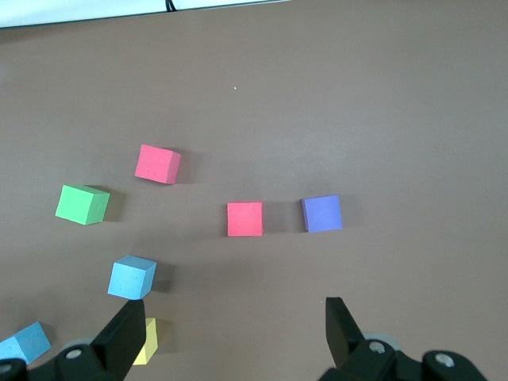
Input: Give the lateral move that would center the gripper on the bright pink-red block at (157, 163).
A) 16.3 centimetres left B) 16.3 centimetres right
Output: A
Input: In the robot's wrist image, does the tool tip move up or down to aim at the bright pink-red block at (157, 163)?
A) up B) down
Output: A
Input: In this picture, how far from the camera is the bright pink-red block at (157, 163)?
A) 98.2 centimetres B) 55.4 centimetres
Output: B
